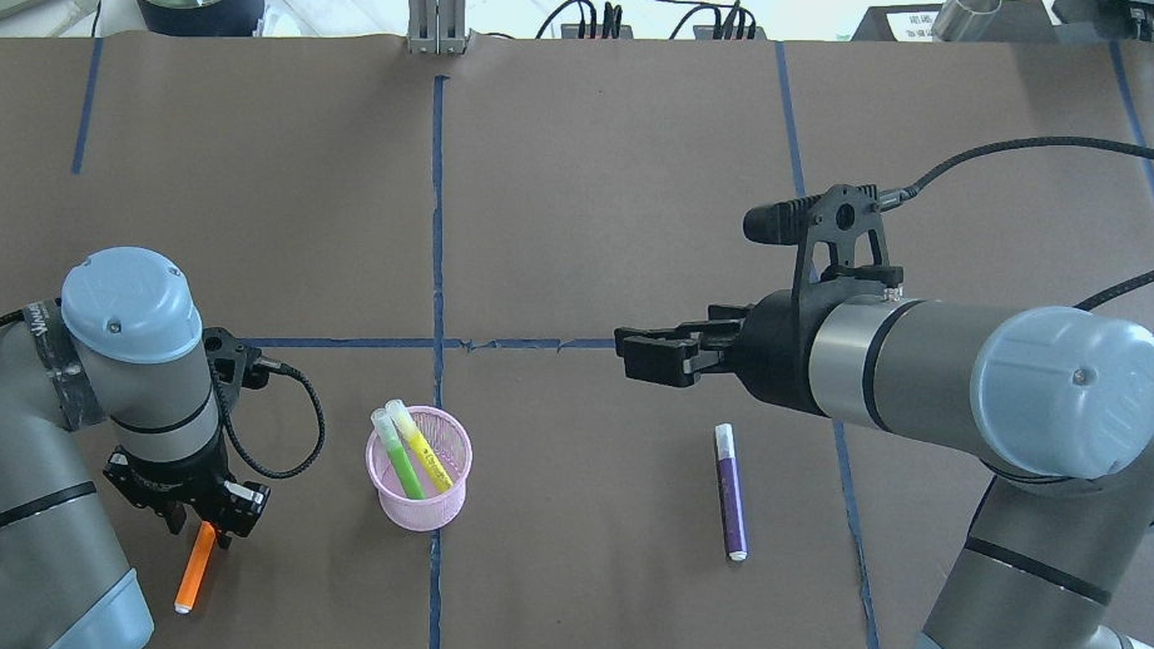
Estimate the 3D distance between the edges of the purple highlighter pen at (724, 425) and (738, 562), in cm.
13.5
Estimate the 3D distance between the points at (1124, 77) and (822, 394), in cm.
87.6
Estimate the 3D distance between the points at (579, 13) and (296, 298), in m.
0.569
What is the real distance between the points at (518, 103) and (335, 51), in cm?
22.6
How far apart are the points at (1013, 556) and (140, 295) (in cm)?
51.4
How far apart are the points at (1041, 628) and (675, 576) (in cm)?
37.3
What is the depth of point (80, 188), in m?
0.959
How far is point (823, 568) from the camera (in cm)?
81.9
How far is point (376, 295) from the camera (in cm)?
91.8
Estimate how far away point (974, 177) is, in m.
0.980
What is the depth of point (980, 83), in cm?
102.4
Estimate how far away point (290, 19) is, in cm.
116.1
